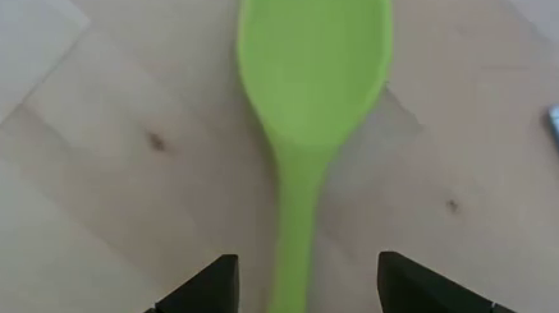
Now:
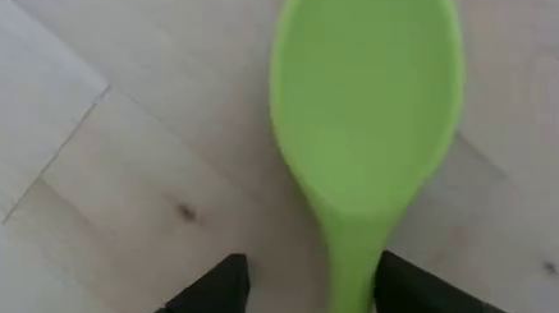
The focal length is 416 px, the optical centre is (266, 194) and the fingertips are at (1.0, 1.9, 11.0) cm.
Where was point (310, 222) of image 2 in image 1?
[263, 153]
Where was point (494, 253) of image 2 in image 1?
[408, 188]
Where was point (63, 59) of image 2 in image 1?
out of view
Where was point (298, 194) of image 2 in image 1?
[255, 126]
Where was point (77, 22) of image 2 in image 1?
out of view
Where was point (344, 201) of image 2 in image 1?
[294, 133]
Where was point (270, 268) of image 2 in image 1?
[226, 192]
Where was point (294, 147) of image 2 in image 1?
[255, 82]
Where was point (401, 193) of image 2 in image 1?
[340, 129]
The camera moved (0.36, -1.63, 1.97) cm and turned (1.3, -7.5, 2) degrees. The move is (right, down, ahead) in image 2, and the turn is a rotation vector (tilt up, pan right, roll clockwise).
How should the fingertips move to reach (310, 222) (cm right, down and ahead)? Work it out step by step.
Match in image 1: (263, 153)
Lens distortion: small
With the camera's turn undone = (263, 153) rotated by (-1.3, 7.5, -2) degrees = (316, 161)
Shift in y = 161 − 222 = -61 px
Pixels from centre = 161 − 194 = -33 px
Depth = (focal length × move down − pixels from centre × move ahead) ÷ shift = (416 × (-1.63) − (-33) × 1.97) ÷ (-61) = (-678.08 − (-65.01)) ÷ (-61) = -613.07 ÷ (-61) = 10.1 cm
Right of the camera = (x − centre x) × depth ÷ focal length = (310 − 266) × 10.1 ÷ 416 = 1.1 cm
Down from the camera = (y − centre y) × depth ÷ focal length = (222 − 194) × 10.1 ÷ 416 = 0.7 cm
From the fingertips = (right, down, depth) − fingertips = (1.1, 0.7, 10.1) − (1.0, 1.9, 11.0) = (0.1, -1.2, -0.9) cm
Between the fingers? maybe
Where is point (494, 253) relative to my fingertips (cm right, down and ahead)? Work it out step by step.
Match in image 1: (408, 188)
Lens distortion: small
With the camera's turn undone = (408, 188) rotated by (-1.3, 7.5, -2) degrees = (472, 191)
Shift in y = 191 − 253 = -62 px
Pixels from centre = 191 − 194 = -3 px
Depth = (focal length × move down − pixels from centre × move ahead) ÷ shift = (416 × (-1.63) − (-3) × 1.97) ÷ (-62) = (-678.08 − (-5.91)) ÷ (-62) = -672.17 ÷ (-62) = 10.8 cm
Right of the camera = (x − centre x) × depth ÷ focal length = (494 − 266) × 10.8 ÷ 416 = 5.9 cm
Down from the camera = (y − centre y) × depth ÷ focal length = (253 − 194) × 10.8 ÷ 416 = 1.5 cm
From the fingertips = (right, down, depth) − fingertips = (5.9, 1.5, 10.8) − (1.0, 1.9, 11.0) = (4.9, -0.4, -0.2) cm
Between the fingers? maybe
